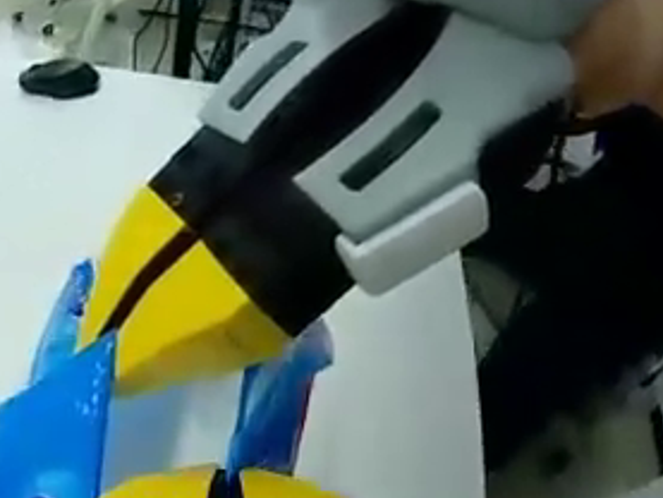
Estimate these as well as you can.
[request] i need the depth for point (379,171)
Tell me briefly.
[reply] The distance from the camera to point (379,171) is 0.102 meters.
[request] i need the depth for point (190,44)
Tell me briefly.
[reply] The distance from the camera to point (190,44) is 0.810 meters.
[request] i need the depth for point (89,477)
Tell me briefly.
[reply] The distance from the camera to point (89,477) is 0.093 meters.
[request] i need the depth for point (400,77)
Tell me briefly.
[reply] The distance from the camera to point (400,77) is 0.118 meters.
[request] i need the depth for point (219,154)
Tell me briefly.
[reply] The distance from the camera to point (219,154) is 0.114 meters.
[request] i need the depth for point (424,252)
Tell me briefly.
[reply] The distance from the camera to point (424,252) is 0.098 meters.
